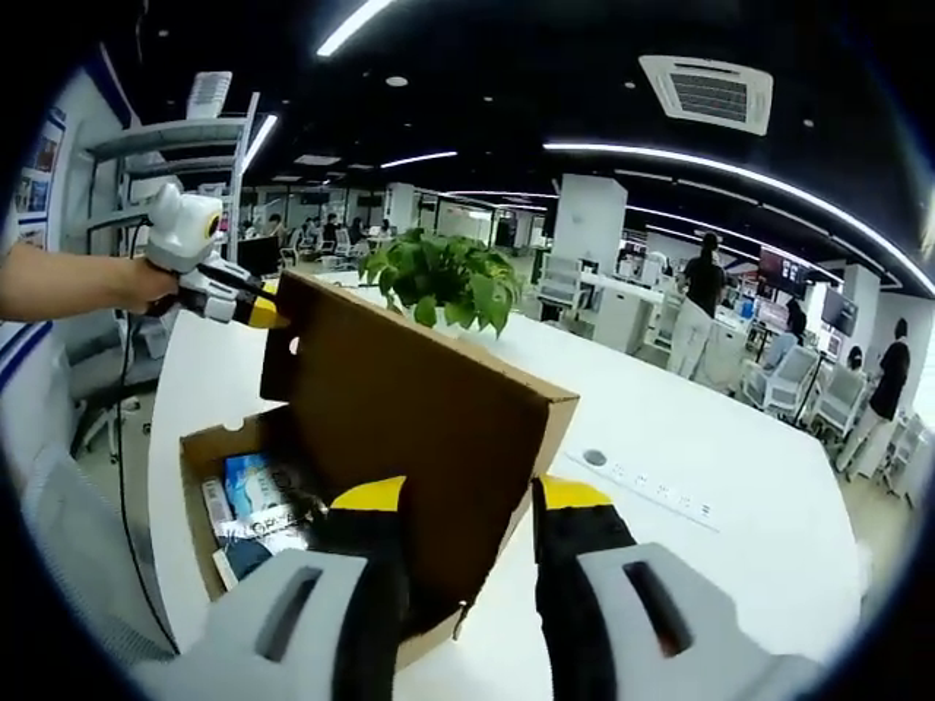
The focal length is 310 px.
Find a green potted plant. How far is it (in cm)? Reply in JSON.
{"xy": [456, 278], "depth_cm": 62.2}
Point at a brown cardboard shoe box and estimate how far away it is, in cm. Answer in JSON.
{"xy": [390, 397], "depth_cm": 18.2}
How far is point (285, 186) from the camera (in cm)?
504.2
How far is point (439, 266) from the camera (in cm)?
61.1
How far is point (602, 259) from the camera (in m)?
5.09
